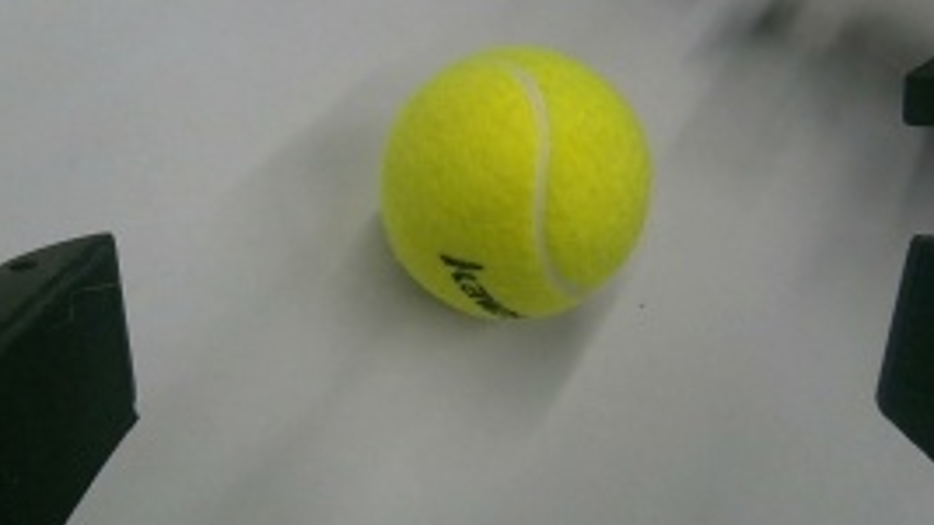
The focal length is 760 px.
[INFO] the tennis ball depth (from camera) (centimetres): 16.0
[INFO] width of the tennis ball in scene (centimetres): 6.1
